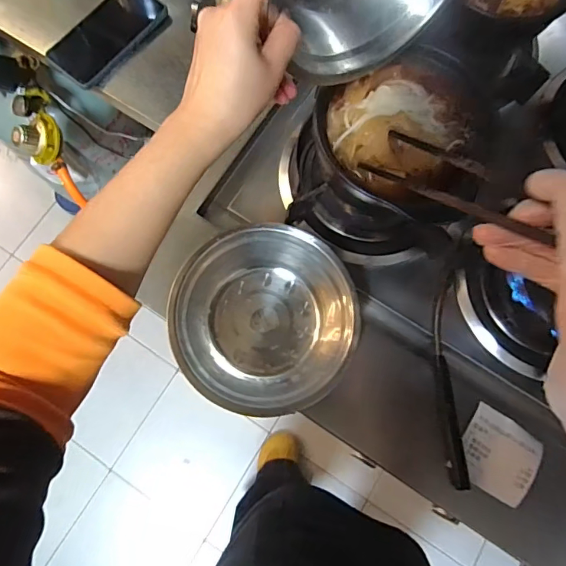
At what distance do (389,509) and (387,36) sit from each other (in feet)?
3.811

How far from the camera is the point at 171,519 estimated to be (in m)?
1.230

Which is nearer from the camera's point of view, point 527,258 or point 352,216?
point 527,258

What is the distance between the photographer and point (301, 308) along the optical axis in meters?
0.544

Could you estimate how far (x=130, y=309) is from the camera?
29.8 centimetres

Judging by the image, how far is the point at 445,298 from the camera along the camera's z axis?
1.850 feet

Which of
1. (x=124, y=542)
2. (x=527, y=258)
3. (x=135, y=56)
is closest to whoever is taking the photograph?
(x=527, y=258)

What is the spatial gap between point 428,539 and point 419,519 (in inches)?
2.24

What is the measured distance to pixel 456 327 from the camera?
1.851 ft

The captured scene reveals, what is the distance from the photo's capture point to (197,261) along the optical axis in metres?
0.493

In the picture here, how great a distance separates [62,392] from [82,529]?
3.677 feet

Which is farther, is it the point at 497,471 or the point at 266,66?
the point at 497,471

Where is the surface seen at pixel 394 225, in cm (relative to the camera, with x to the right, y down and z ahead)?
(13.0, -7.1, 55.2)

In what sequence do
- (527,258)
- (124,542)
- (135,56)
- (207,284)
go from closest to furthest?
(527,258), (207,284), (135,56), (124,542)

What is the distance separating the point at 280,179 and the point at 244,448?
0.890 m

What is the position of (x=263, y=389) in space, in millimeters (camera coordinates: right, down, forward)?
(-22, 111, 505)

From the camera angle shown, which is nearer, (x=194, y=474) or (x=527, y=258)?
(x=527, y=258)

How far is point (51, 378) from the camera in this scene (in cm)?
26.6

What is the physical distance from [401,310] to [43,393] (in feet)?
1.393

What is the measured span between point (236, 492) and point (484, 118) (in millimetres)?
1054

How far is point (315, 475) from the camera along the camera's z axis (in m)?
1.232

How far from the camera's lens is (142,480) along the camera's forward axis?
1235mm

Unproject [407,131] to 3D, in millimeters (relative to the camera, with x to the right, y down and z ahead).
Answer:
(110, -136, 409)
